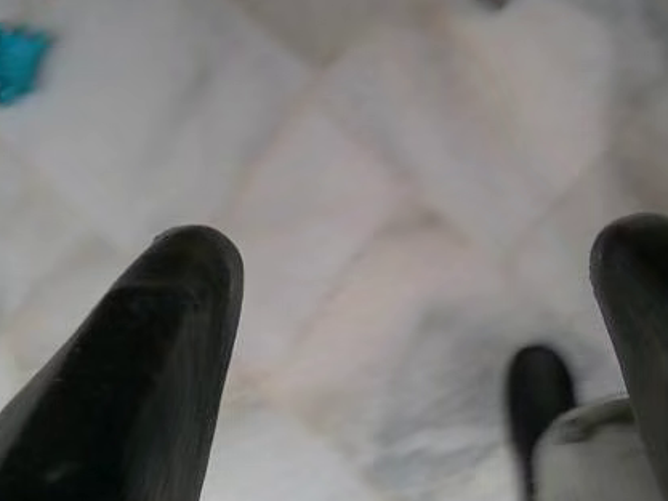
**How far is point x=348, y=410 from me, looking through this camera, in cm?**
63.3

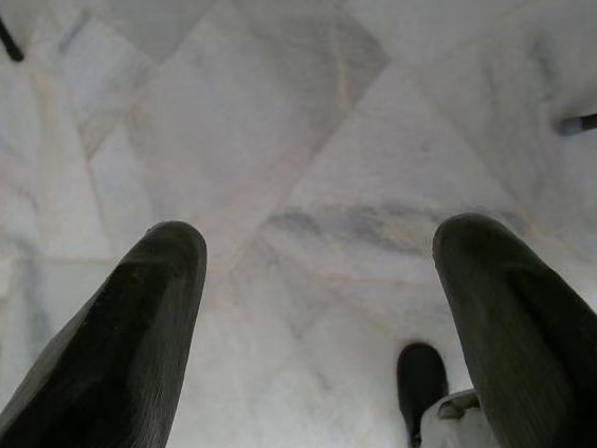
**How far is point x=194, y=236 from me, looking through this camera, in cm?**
9.5

